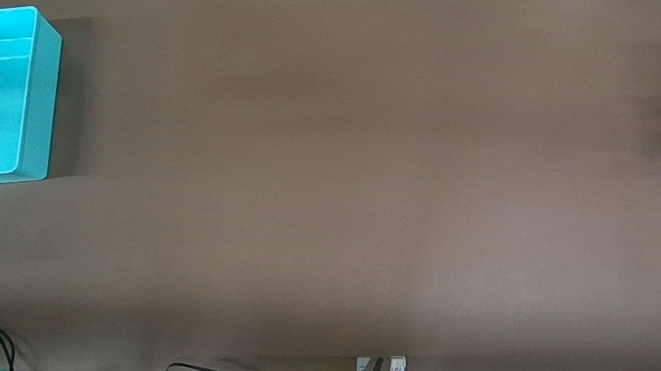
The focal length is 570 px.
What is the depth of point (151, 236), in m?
1.031
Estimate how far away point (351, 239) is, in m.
1.028
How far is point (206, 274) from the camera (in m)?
1.008
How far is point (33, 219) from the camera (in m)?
1.041
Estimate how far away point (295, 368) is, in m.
0.960
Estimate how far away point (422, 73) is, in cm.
112.6
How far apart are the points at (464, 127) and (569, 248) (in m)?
0.290
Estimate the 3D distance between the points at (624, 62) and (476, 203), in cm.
41.8
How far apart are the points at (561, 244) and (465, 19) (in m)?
0.475
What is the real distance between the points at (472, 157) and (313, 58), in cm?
37.2
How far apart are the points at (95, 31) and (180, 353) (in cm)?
65.4
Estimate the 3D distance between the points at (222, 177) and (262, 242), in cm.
14.7
